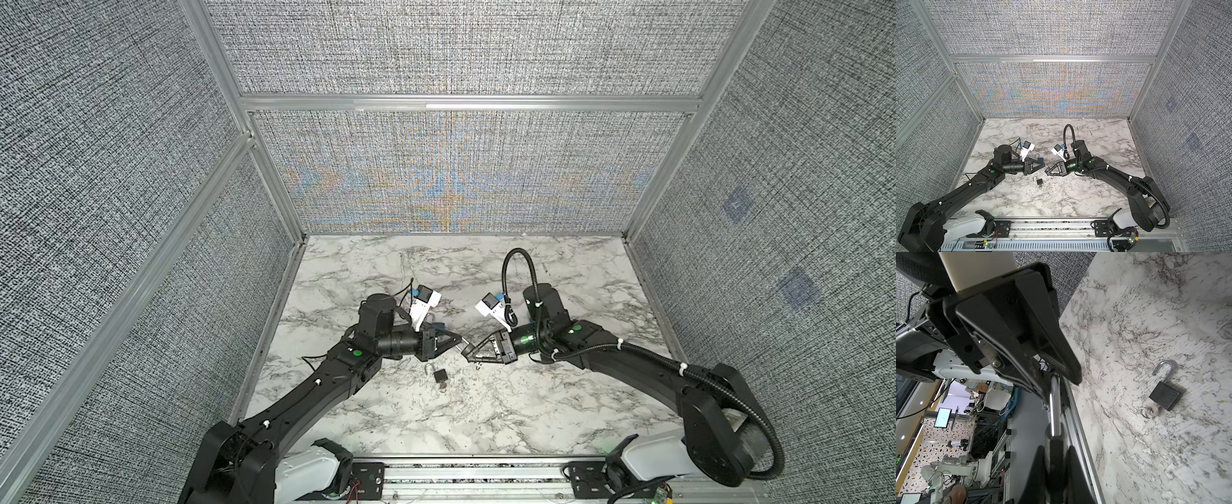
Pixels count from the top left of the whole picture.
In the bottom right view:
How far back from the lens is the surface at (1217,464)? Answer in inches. 6.5 in
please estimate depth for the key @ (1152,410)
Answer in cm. 22.4 cm
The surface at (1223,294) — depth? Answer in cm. 18.8 cm
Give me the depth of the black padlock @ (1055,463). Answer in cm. 7.1 cm
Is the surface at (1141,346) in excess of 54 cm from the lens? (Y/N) N
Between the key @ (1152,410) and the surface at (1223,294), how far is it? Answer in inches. 6.6 in
